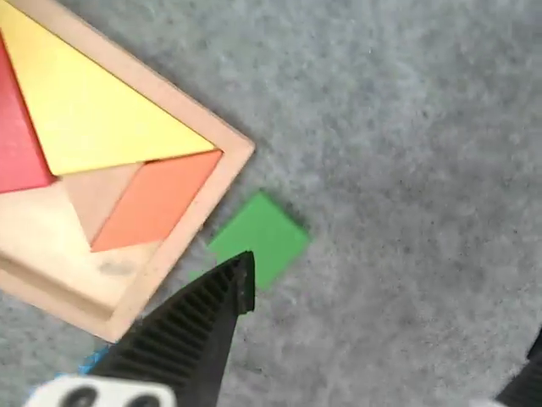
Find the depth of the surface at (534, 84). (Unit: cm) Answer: 19.1 cm
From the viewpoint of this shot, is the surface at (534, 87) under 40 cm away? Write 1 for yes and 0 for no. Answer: 1
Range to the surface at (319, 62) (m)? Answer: 0.176 m
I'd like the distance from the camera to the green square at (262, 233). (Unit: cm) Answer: 18.8 cm
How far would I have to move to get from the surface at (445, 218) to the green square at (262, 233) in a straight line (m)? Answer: 0.101 m
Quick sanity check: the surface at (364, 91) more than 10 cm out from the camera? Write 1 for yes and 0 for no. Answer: 1
